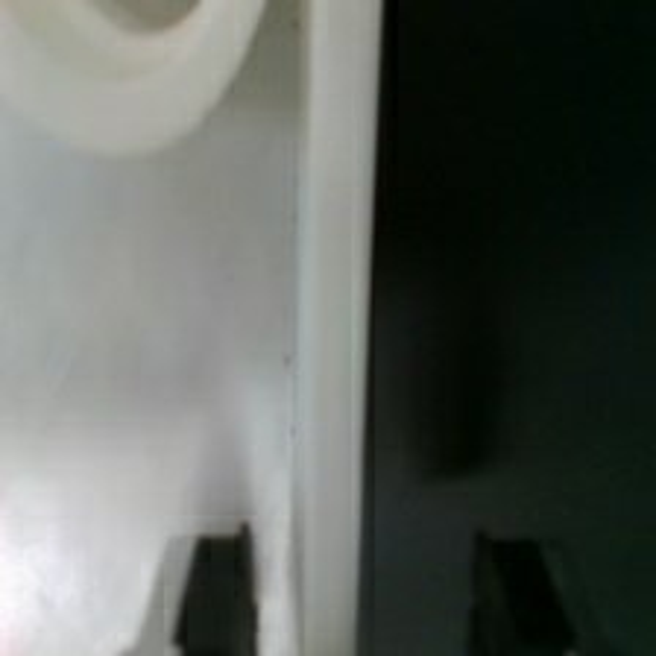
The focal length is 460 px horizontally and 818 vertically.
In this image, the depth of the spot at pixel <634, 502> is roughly 4.0 inches.
